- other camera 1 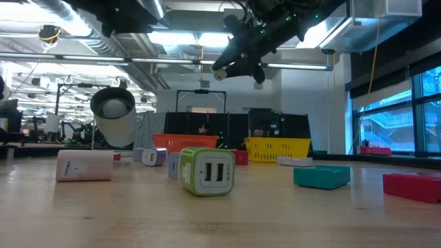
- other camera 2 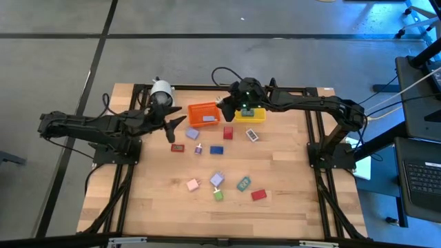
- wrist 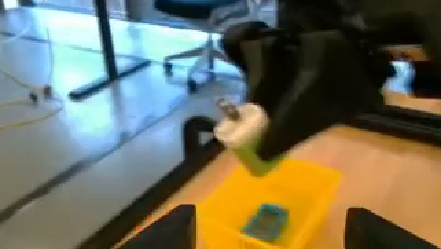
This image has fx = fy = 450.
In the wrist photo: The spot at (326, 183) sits 0.5 meters from the camera.
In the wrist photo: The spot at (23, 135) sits 2.5 meters from the camera.
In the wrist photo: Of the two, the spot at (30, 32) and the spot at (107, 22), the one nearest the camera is the spot at (107, 22).
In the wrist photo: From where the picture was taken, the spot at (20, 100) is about 2.9 meters away.
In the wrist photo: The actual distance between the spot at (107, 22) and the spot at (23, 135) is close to 1.0 meters.
